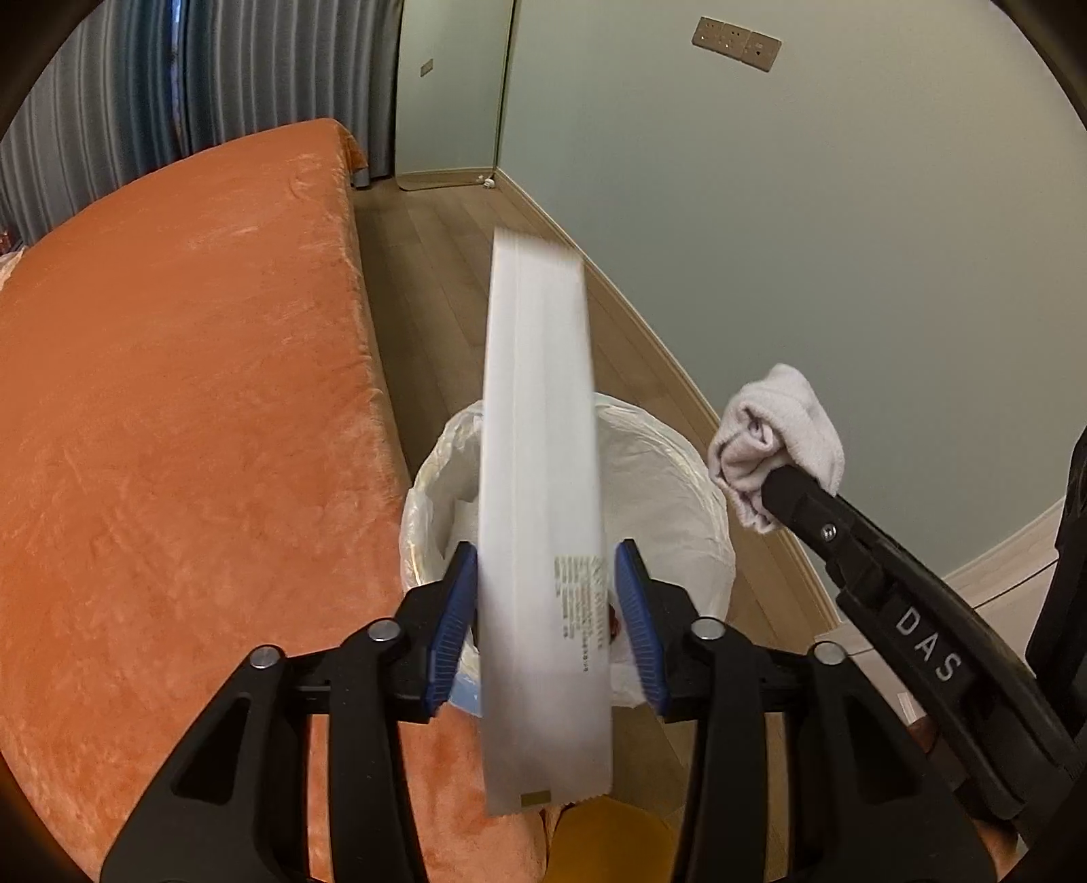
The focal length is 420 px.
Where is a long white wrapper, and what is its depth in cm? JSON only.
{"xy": [545, 678], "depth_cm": 10.4}
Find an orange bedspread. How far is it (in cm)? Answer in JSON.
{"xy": [202, 470], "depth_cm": 27.6}
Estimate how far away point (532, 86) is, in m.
1.24
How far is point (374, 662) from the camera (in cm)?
6.4
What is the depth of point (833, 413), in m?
0.71
